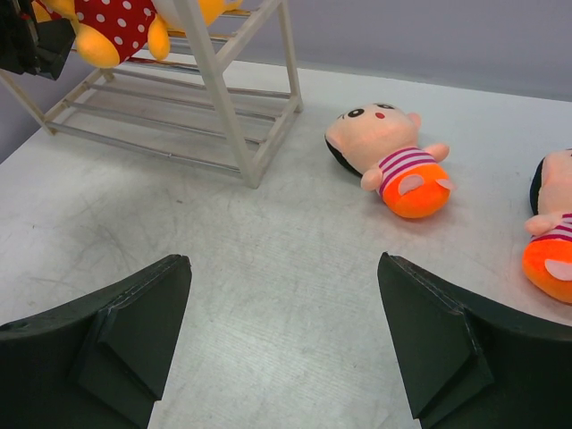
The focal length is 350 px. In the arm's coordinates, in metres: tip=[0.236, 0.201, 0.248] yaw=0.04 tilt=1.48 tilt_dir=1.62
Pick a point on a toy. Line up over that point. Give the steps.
Toy: at (372, 138)
Spot straight below the gripper: (324, 374)
Error right in the image ≈ 0.081 m
Error up in the image ≈ 0.247 m
Image right, in the arm's axes = (cos(yaw), sin(yaw)) = (cos(0.04), sin(0.04)) = (0.999, 0.040)
Image up, in the arm's axes = (-sin(yaw), cos(yaw)) = (-0.040, 0.999)
Move = error right · image right + error up · image up = 0.081 · (0.999, 0.040) + 0.247 · (-0.040, 0.999) = (0.071, 0.250) m
Goal = tip + move = (0.236, 0.201) + (0.071, 0.250) = (0.307, 0.451) m
Length of the move = √(0.071² + 0.250²) = 0.260 m
Lined up before moving (within 0.02 m)? 0.260 ≥ 0.02, so no
